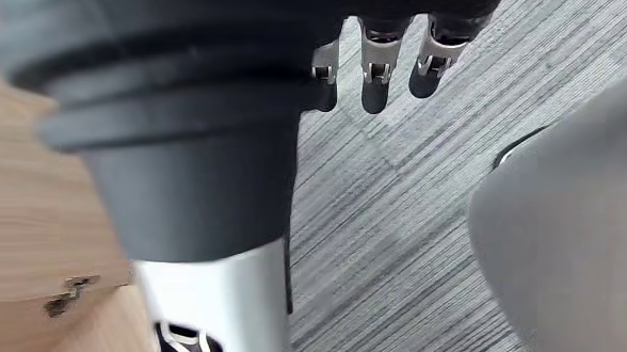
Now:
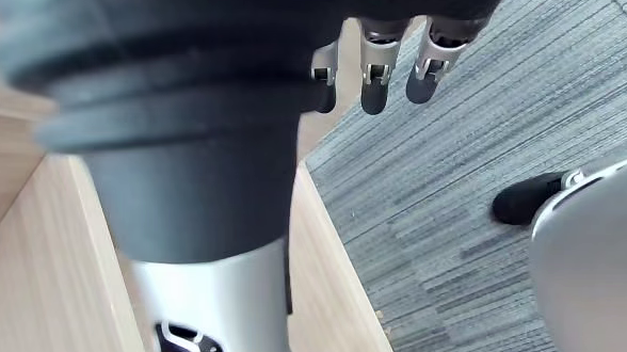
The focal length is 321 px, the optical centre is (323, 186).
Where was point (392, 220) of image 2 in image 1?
hidden
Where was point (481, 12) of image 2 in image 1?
on the gripper
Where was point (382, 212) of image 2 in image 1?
hidden
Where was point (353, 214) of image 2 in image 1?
hidden
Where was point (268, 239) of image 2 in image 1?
on the gripper
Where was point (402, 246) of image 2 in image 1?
hidden
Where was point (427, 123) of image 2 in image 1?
hidden
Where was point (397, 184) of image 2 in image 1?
hidden
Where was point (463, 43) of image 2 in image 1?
on the gripper
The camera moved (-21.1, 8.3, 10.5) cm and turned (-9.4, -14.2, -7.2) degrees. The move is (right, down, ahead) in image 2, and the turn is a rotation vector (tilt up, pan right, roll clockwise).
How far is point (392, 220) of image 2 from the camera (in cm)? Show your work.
In image 1: hidden, so can't triangulate
Depth ≈ 65.0 cm
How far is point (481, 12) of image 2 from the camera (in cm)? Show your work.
In image 1: it moves with the camera, so can't triangulate
Depth ≈ 8.4 cm
